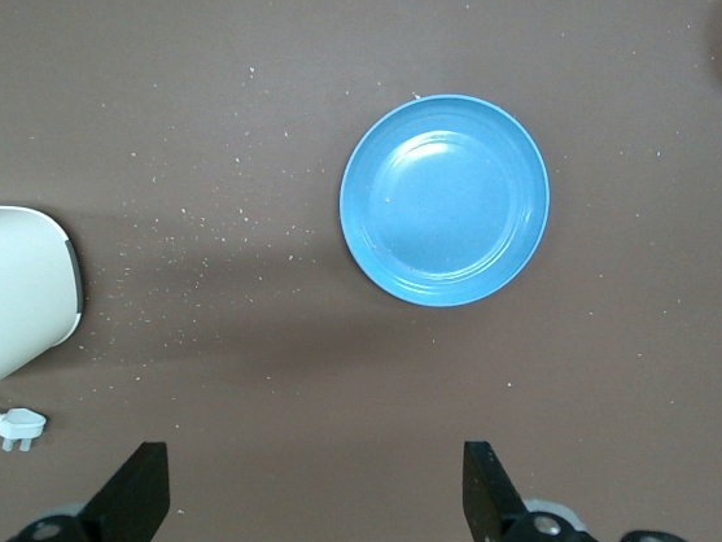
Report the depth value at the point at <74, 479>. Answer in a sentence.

The depth of the point at <74, 479> is 0.519 meters.

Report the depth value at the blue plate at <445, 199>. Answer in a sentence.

The depth of the blue plate at <445, 199> is 0.489 meters.

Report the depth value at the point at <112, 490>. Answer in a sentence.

The depth of the point at <112, 490> is 0.119 meters.

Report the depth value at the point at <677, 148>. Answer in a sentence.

The depth of the point at <677, 148> is 0.510 meters.

